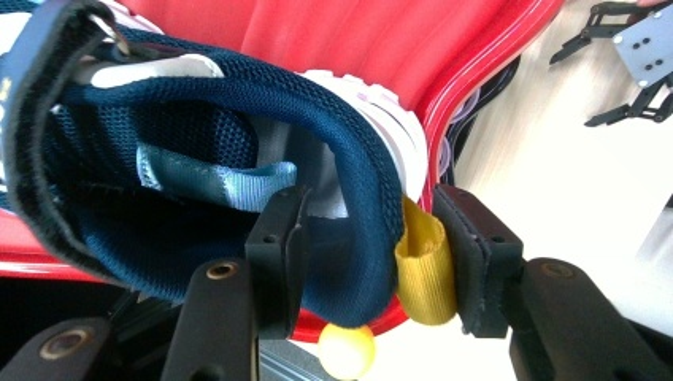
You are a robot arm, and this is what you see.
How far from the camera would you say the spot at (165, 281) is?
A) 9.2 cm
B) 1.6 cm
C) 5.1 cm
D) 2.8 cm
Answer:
A
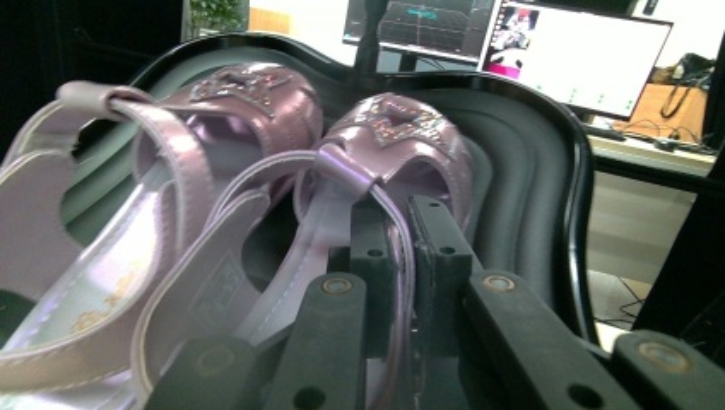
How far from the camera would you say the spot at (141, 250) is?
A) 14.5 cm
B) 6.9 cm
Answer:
A
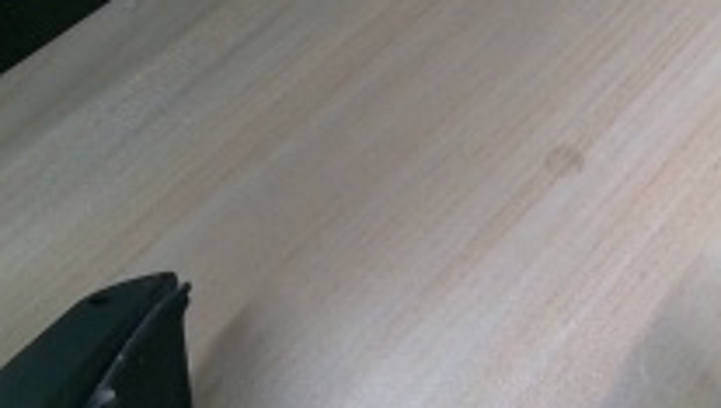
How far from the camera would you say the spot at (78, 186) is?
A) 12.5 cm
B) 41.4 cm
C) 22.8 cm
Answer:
A
